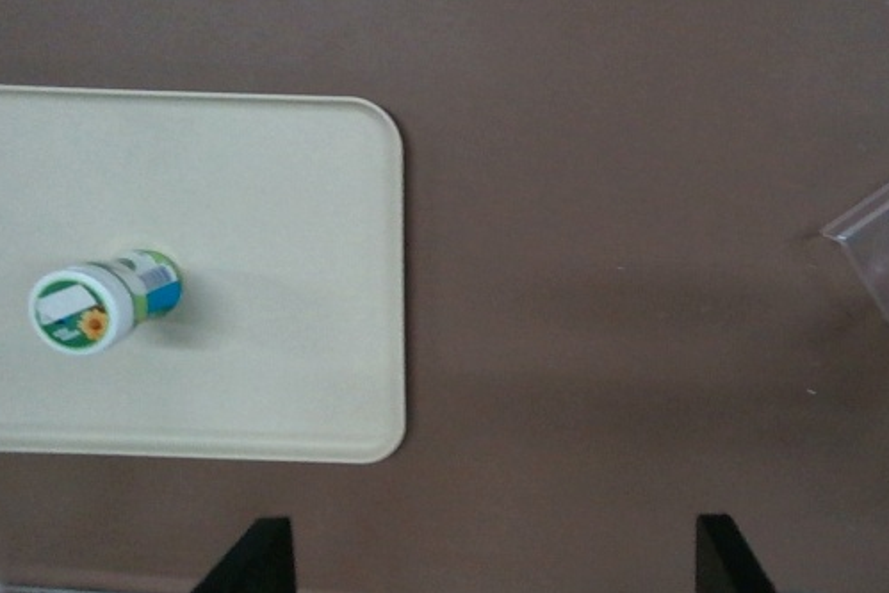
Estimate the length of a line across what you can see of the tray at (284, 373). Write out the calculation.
Physical size ≈ 27.2 cm
Edges: (178, 456), (190, 93)
Apparent size = √((190 − 178)² + (456 − 93)²) = 363 px
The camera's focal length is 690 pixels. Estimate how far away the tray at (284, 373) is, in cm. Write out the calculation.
Depth = focal length × physical size / apparent size = 690 × 27.2 / 363 = 51.7 cm
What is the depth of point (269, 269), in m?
0.493
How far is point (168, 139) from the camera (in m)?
0.473
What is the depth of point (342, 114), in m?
0.468
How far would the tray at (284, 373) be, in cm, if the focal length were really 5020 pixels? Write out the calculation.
Depth = focal length × physical size / apparent size = 5020 × 27.2 / 363 = 376.2 cm
